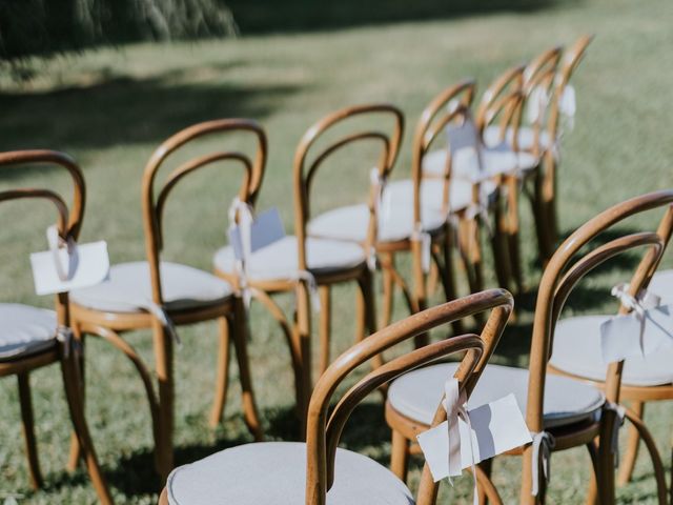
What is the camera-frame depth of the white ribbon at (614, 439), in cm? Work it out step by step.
Edge pixels: (606, 402), (617, 468)
Physical span parallel to the image plane: about 15.8 cm
Span in the image = sqrt((617 - 606)^2 + (468 - 402)^2) = 67 px
Focal length: about 1020 px
Depth = focal length * physical span / span in the image = 1020 * 15.8 / 67 = 240.5 cm
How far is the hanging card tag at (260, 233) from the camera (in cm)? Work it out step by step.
Edge pixels: (230, 245), (282, 220)
Physical span parallel to the image plane: about 17.9 cm
Span in the image = sqrt((282 - 230)^2 + (245 - 220)^2) = 58 px
Depth = focal length * physical span / span in the image = 1020 * 17.9 / 58 = 314.8 cm
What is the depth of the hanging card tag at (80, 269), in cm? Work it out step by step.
Edge pixels: (32, 276), (109, 261)
Physical span parallel to the image plane: about 20.8 cm
Span in the image = sqrt((109 - 32)^2 + (276 - 261)^2) = 78 px
Depth = focal length * physical span / span in the image = 1020 * 20.8 / 78 = 272.0 cm
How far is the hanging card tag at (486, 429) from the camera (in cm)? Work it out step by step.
Edge pixels: (425, 460), (523, 415)
Physical span parallel to the image plane: about 19.4 cm
Span in the image = sqrt((523 - 425)^2 + (460 - 415)^2) = 108 px
Depth = focal length * physical span / span in the image = 1020 * 19.4 / 108 = 183.2 cm
